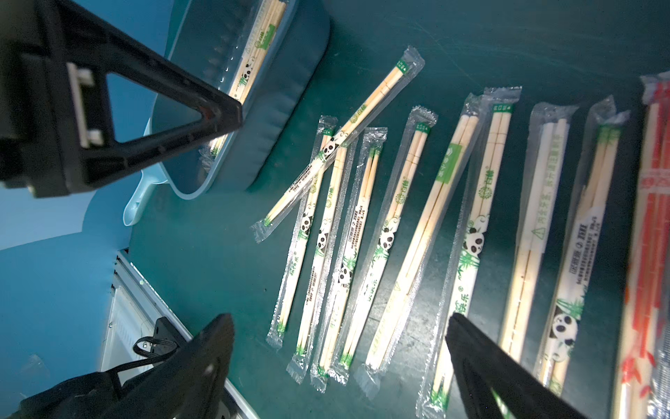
The gap between the jaw tips and the solid green label near column 445, row 172 is about 13.5cm.
